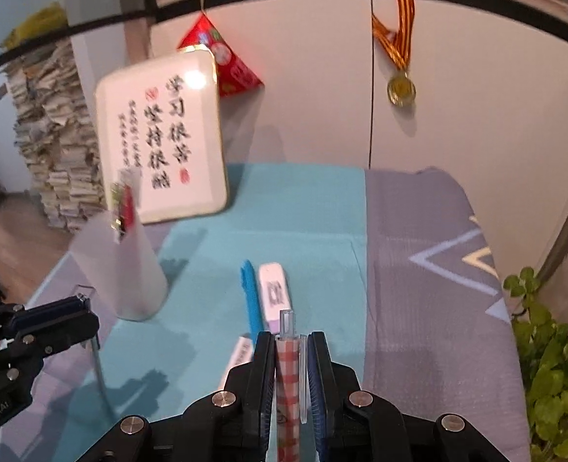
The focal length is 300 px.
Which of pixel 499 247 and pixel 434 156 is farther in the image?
pixel 499 247

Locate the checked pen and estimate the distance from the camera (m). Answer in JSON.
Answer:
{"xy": [288, 419], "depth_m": 0.104}

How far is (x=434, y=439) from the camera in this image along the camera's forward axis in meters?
0.06

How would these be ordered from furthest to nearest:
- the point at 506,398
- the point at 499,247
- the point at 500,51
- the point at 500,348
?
the point at 499,247 > the point at 500,51 > the point at 500,348 > the point at 506,398

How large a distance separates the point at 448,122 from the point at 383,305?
0.46 metres

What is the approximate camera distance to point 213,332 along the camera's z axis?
10.33 inches

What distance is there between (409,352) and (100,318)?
0.32 metres

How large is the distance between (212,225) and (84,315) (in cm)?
25.6

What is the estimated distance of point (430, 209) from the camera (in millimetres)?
380

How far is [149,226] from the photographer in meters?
0.41

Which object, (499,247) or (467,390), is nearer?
(467,390)

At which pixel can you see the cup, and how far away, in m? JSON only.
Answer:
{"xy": [121, 266], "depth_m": 0.237}

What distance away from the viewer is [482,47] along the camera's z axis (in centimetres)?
40.2

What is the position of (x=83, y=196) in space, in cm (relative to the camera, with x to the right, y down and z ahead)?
(-90.0, -18.0, 113.6)

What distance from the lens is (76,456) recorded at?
15.6cm

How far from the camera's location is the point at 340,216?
0.38 metres

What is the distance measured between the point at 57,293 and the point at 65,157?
1.04m

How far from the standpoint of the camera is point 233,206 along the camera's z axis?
42.0 cm

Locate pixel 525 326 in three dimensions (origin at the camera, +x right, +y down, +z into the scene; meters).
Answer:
(0.440, 0.159, 0.398)
